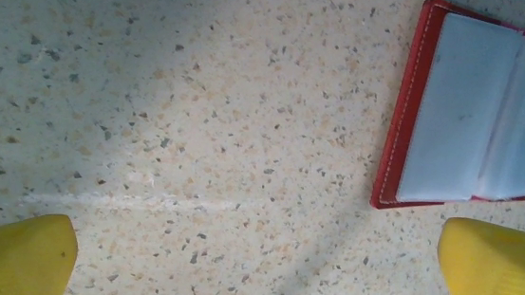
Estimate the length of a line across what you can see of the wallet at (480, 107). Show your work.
True size ≈ 9.7 cm
Edges: (455, 200), (503, 23)
Size in the image = √((503 - 455)² + (200 - 23)²) = 183 px
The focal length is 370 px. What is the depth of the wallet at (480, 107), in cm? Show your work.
Distance from the camera = focal length · true size / size in the image = 370 · 9.7 / 183 = 19.6 cm
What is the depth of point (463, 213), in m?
0.23
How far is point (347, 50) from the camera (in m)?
0.16
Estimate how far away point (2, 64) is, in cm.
10.9
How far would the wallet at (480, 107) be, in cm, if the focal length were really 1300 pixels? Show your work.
Distance from the camera = focal length · true size / size in the image = 1300 · 9.7 / 183 = 68.9 cm
